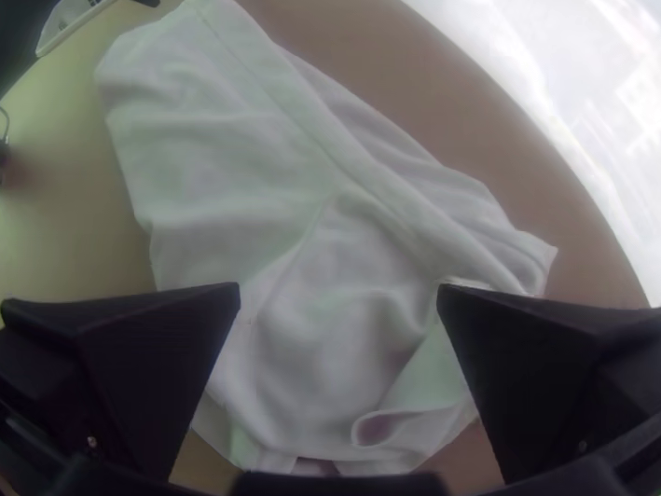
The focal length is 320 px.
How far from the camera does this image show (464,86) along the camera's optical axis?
27.8cm

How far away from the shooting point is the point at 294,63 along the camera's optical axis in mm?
293

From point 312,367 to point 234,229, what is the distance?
103 millimetres

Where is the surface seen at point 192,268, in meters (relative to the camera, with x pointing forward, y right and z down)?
(0.208, -0.095, 0.016)

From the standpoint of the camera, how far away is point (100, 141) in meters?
0.293

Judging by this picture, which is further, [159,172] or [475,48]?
[475,48]

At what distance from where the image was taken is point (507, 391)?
65mm

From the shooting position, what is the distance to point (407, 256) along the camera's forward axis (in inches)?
8.03

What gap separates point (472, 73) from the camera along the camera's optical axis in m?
0.282

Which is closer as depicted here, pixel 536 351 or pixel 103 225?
pixel 536 351

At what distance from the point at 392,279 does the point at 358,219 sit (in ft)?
0.147

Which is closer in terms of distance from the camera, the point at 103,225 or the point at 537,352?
the point at 537,352

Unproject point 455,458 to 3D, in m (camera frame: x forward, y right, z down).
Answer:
(0.205, 0.097, 0.175)

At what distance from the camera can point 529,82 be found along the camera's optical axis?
288mm

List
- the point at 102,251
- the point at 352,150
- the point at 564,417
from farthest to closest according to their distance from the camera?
the point at 102,251, the point at 352,150, the point at 564,417

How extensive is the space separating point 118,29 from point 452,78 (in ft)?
1.717

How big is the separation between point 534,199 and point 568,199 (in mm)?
43

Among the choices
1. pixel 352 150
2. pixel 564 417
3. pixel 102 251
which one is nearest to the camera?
pixel 564 417

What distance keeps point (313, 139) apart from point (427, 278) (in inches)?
4.93

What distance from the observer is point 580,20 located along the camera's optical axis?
275 millimetres

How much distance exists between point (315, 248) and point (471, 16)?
1.281 ft

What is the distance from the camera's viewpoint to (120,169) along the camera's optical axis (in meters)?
0.281

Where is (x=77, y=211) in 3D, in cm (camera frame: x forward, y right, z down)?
(27.4, -28.2, -3.1)
